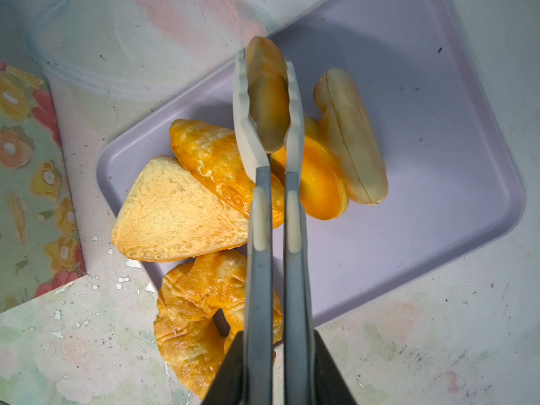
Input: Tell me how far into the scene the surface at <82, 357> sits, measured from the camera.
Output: roughly 28.6 cm
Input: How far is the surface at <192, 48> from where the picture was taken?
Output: roughly 24.3 cm
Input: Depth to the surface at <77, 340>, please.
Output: roughly 28.4 cm
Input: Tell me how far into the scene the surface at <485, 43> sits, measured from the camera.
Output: roughly 22.0 cm
